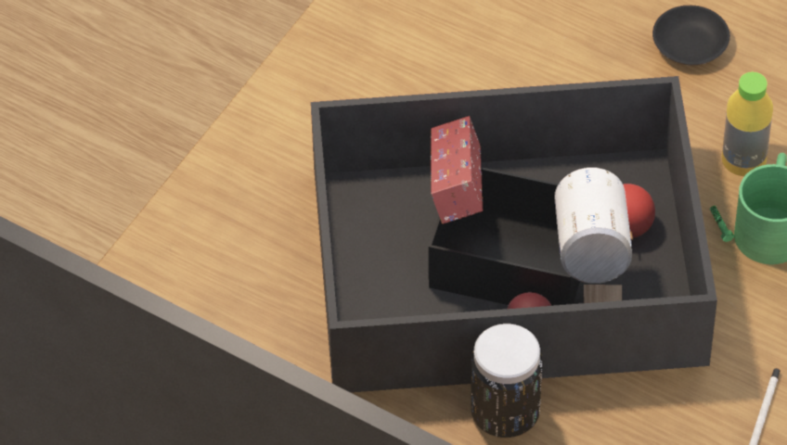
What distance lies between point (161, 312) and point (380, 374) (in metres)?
0.412

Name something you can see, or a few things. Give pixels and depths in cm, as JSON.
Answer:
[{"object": "mug", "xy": [763, 213], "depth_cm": 360.3}, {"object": "box", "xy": [456, 170], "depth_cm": 343.3}]

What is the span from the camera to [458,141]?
3.505 metres

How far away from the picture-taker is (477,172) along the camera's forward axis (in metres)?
3.470

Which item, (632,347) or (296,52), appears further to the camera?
(296,52)

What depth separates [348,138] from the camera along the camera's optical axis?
3.598 metres

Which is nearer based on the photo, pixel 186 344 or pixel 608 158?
pixel 186 344

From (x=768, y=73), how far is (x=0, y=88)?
1.584 meters

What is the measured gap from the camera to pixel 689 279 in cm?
354.1

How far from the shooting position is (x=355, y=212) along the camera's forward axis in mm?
3612

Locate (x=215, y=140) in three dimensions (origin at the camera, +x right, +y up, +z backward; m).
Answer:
(-0.198, 0.092, -3.678)

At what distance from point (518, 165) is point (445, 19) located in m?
0.229

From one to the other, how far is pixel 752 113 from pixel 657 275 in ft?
0.666

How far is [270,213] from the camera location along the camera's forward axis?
3616 millimetres

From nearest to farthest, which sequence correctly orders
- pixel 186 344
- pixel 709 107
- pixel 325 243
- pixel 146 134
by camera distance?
pixel 186 344
pixel 325 243
pixel 709 107
pixel 146 134

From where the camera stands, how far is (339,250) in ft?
11.749

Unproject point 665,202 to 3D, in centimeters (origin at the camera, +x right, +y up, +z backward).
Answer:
(29.9, 2.2, -361.5)

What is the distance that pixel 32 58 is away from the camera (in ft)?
16.329
